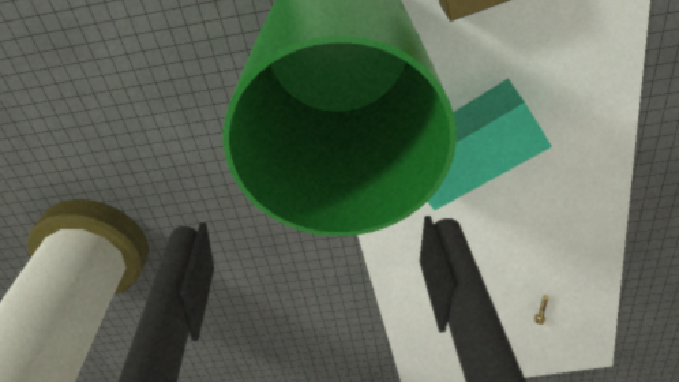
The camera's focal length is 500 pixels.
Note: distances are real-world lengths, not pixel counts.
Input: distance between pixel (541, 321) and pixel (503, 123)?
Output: 234 mm
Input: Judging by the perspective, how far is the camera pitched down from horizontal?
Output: 53 deg
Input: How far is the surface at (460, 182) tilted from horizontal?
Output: 0 deg
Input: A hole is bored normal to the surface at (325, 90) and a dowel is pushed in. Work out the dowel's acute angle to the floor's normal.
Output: 0 deg
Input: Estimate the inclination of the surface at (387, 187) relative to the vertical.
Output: 1 deg
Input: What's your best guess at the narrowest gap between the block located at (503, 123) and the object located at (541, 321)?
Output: 164 mm
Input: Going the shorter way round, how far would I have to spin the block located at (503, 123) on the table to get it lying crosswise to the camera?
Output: 37 deg
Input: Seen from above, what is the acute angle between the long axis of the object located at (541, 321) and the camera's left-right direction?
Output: 87 deg
